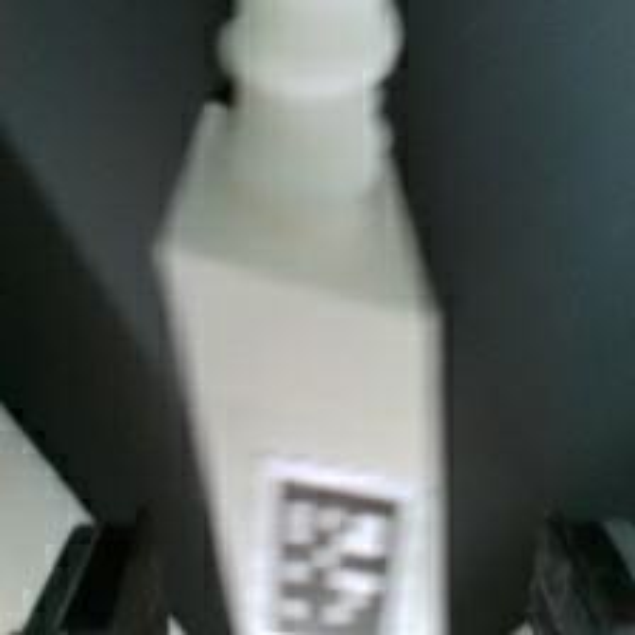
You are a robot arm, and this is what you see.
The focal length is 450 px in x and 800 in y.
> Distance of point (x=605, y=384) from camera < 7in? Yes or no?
Yes
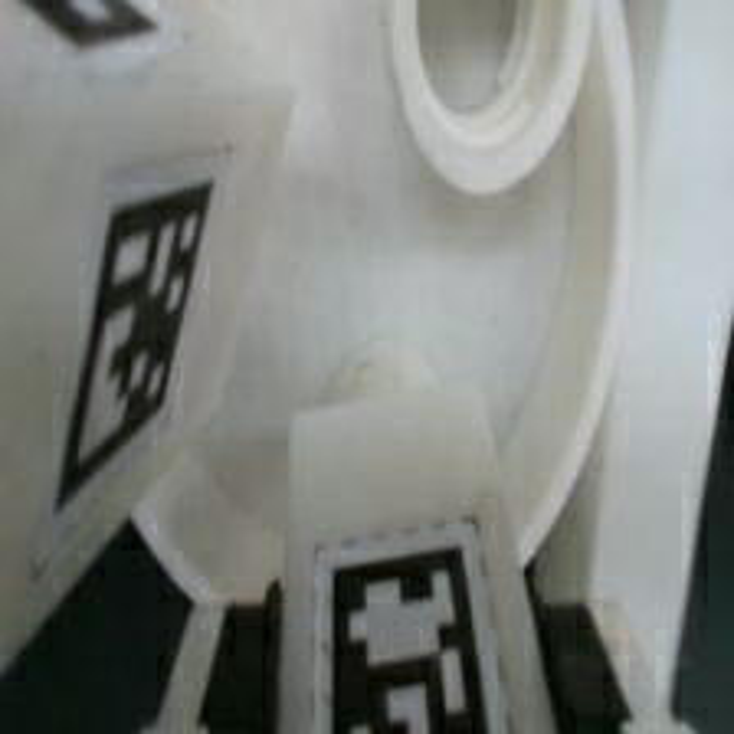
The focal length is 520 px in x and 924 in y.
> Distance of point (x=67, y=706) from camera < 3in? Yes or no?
No
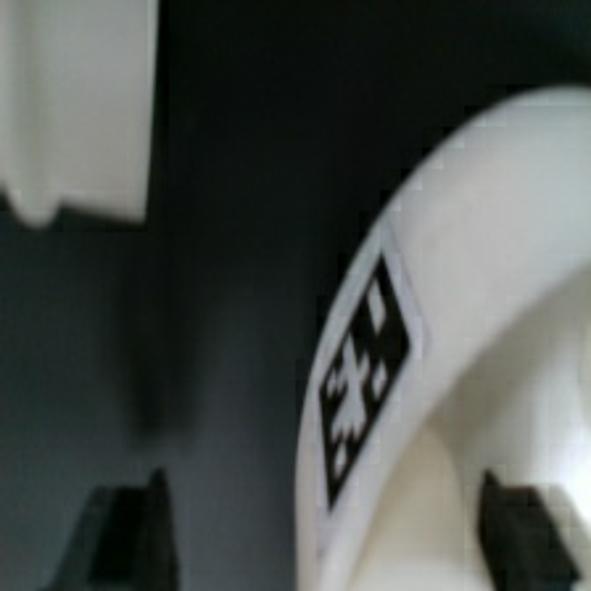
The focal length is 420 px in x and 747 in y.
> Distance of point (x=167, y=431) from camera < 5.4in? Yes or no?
Yes
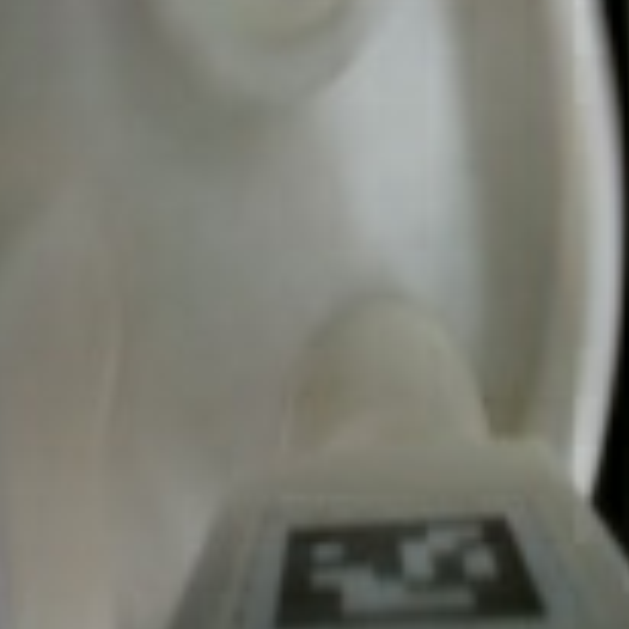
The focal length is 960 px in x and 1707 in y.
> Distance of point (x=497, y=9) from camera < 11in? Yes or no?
Yes
